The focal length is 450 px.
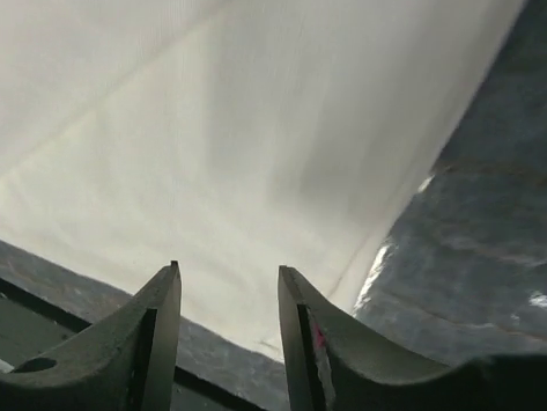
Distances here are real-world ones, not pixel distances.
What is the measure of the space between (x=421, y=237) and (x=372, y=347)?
9.4cm

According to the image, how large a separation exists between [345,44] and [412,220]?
67 millimetres

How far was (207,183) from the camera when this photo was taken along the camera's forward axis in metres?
0.187

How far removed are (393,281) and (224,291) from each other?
3.32 inches

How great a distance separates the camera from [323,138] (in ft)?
0.518

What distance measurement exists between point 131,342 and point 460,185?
0.116 m

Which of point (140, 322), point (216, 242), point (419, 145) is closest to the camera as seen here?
point (140, 322)

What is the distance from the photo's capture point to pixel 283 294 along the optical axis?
0.428 ft

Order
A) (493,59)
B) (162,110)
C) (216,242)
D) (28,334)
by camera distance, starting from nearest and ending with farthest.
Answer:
(493,59) → (162,110) → (216,242) → (28,334)

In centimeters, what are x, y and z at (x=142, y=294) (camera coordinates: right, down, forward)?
(-3.3, 2.3, 11.3)

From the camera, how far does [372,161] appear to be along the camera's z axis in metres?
0.157

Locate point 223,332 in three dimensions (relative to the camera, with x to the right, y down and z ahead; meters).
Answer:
(-0.028, 0.071, 0.249)

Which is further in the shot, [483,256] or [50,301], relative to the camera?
[50,301]

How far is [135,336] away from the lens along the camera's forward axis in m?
0.086

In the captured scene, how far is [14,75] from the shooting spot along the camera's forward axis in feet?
0.616

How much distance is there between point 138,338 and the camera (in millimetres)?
86

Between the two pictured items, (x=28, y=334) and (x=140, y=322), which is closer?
(x=140, y=322)

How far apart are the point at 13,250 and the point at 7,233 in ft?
0.055

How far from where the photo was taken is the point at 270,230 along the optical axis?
0.192 metres

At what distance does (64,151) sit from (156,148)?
0.054 m

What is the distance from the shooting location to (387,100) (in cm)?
14.3

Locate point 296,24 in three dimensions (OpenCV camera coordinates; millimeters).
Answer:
(7, -54, 138)

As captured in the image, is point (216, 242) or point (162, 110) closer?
point (162, 110)
